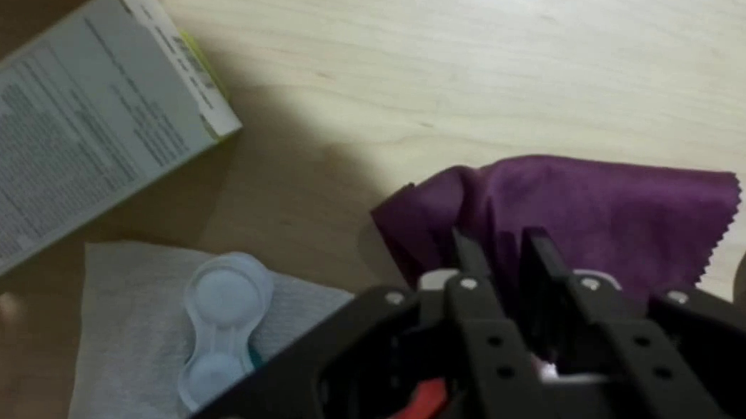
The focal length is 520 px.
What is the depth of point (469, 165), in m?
0.198
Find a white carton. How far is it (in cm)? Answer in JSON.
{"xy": [98, 108], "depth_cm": 15.4}
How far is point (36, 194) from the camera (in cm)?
16.1
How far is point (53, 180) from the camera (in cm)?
16.0
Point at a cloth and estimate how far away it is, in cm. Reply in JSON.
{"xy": [635, 220], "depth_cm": 18.6}
